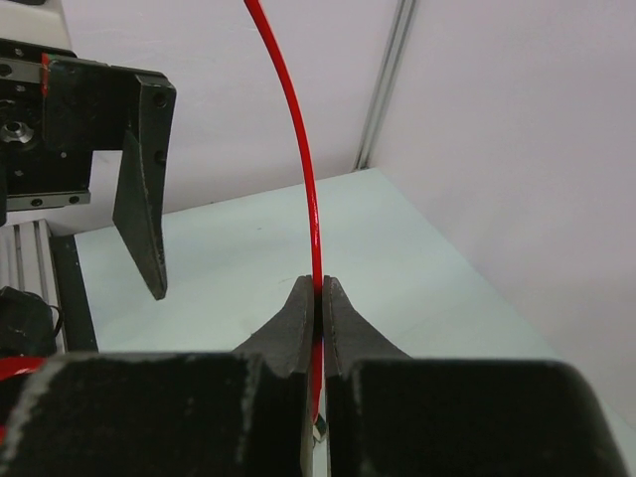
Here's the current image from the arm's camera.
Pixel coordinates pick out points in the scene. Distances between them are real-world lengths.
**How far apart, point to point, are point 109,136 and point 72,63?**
4.4 centimeters

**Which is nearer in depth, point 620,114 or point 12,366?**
Point 12,366

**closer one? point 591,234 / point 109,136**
Point 109,136

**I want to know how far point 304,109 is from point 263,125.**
9.7 centimeters

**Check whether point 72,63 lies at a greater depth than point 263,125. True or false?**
False

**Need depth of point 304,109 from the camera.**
83.8 centimeters

